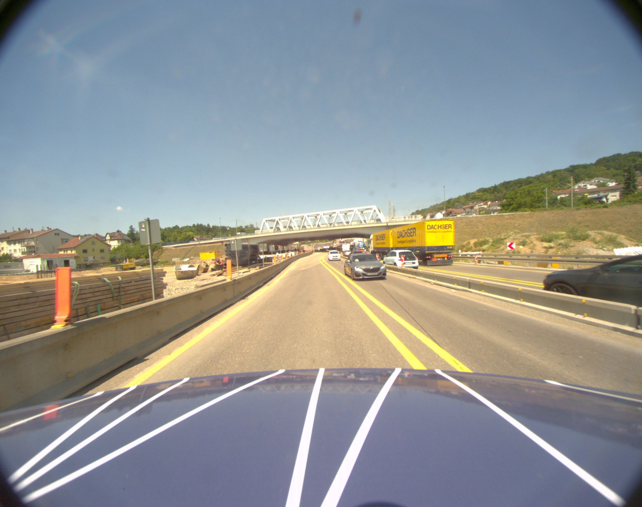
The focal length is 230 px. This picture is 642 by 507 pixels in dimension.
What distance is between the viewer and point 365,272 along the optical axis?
1259 cm

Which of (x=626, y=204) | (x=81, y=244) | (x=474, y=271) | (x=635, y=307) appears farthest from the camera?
(x=81, y=244)

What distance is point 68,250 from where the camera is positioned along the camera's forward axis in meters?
76.3

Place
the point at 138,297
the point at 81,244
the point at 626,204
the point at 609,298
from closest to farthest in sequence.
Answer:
the point at 609,298 → the point at 138,297 → the point at 626,204 → the point at 81,244

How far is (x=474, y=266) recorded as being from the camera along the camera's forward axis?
18.0 m

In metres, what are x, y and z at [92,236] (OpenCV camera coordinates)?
(-79.86, -6.64, 78.32)

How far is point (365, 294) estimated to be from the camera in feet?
28.5

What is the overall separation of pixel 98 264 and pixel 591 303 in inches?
4455

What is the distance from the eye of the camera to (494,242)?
32.2 meters

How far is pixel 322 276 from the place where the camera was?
16.0 m

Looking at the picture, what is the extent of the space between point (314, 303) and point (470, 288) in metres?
5.29

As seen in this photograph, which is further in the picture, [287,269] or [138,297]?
[287,269]

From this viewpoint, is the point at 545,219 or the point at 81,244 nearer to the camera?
the point at 545,219

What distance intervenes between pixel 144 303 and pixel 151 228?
4.64 m

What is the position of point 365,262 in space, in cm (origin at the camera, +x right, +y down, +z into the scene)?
(255, 39, 1338)

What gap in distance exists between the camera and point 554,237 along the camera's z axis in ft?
92.6

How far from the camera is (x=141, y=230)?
15.3ft

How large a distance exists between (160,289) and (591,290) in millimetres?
12247

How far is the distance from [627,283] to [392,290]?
19.1 feet

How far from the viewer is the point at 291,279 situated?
15.3m

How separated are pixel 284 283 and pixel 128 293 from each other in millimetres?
7402

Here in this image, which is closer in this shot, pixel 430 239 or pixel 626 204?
pixel 430 239

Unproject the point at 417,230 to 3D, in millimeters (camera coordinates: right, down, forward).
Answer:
(8681, -2285, 20449)
